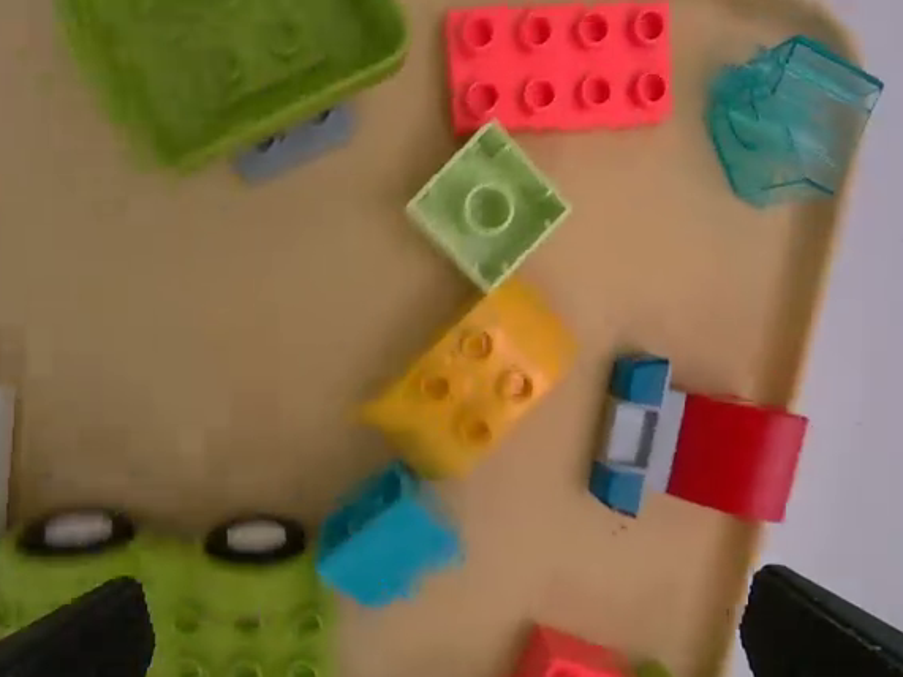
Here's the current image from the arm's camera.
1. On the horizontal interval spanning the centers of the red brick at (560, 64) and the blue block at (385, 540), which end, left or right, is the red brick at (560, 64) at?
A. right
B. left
A
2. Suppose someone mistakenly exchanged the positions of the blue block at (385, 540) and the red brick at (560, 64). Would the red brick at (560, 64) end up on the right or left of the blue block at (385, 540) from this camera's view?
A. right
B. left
B
